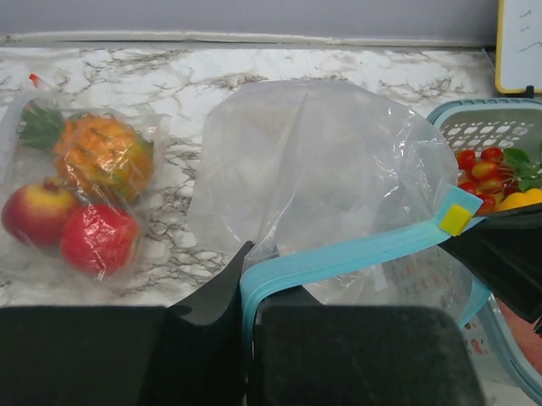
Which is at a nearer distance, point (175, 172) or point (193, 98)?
point (175, 172)

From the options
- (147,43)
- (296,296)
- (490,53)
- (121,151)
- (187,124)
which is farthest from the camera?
(490,53)

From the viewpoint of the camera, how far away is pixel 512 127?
0.382 metres

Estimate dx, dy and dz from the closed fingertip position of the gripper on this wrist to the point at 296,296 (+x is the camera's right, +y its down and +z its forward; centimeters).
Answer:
(1.3, 0.4, -6.4)

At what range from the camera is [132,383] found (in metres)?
0.029

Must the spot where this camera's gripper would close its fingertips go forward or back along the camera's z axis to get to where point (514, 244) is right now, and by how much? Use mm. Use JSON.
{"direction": "forward", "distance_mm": 49}

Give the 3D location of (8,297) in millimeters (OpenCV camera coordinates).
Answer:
(-297, 100, 366)

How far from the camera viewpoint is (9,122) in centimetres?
39.5

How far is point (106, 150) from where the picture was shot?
34.9 cm

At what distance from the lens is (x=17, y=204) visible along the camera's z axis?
34.1cm

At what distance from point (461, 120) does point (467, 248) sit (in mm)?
195

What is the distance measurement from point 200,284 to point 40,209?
0.189m

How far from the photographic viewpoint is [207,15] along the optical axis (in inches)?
22.14

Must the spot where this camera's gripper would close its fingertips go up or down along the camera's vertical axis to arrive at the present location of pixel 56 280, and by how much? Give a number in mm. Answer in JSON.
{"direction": "down", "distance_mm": 66}

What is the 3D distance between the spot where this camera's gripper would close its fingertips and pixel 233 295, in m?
0.064

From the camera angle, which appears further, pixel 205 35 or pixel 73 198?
pixel 205 35

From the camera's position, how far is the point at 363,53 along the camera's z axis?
619 millimetres

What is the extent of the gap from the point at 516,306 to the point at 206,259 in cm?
31.7

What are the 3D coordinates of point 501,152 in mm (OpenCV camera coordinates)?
(276, -66, 398)

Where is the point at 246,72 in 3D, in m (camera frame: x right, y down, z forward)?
(-0.046, -0.228, 0.558)

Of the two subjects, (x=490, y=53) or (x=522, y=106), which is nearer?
(x=522, y=106)

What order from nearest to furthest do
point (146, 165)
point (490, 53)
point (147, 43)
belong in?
point (146, 165)
point (147, 43)
point (490, 53)

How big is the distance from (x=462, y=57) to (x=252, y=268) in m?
0.744

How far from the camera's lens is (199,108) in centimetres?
51.1

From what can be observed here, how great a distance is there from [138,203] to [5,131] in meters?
0.187

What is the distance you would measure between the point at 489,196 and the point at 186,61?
0.489 meters

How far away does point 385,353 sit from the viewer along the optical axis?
0.030 m
